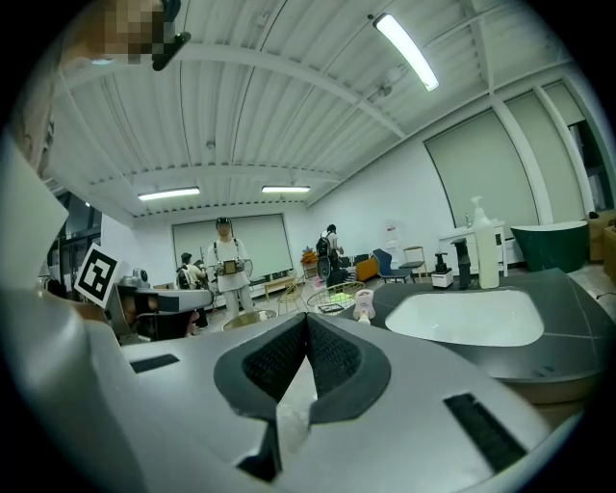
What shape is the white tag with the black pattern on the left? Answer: The tag is square, and it appears tilted in the view.
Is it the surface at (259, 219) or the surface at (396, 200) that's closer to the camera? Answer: the surface at (396, 200)
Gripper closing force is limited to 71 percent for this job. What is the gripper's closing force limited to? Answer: 71 percent
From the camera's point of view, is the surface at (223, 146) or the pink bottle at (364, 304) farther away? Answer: the surface at (223, 146)
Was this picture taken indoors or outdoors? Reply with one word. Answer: Indoors
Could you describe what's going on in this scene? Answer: A gripper with black jaws is in the foreground, next to a dark countertop with a white sink and some pump bottles. Behind it is a large room with white walls, chairs and long ceiling lights. A few people are standing in the background, one of them in light clothing and a dark cap.
